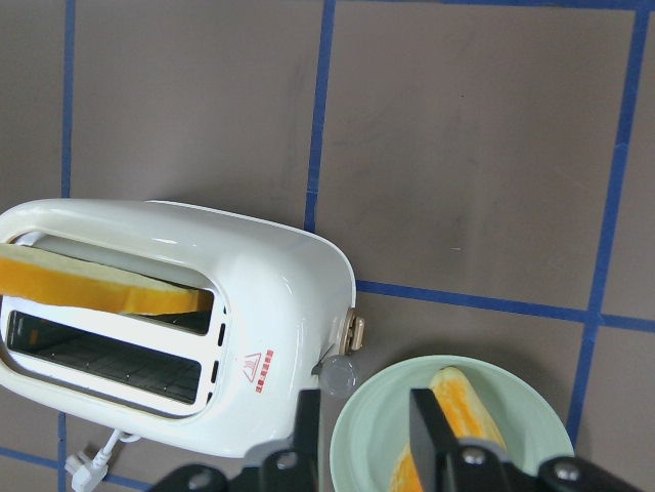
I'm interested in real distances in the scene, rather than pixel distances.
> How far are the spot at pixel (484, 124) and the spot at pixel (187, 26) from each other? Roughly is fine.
Roughly 27 centimetres.
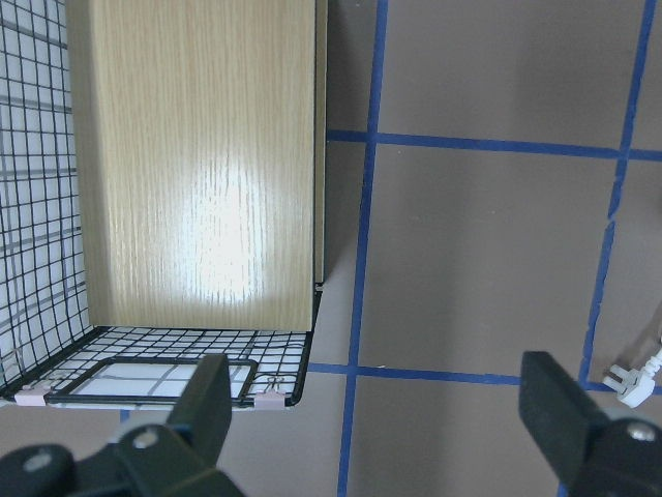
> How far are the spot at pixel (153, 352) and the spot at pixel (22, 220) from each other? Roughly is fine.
Roughly 15 centimetres.
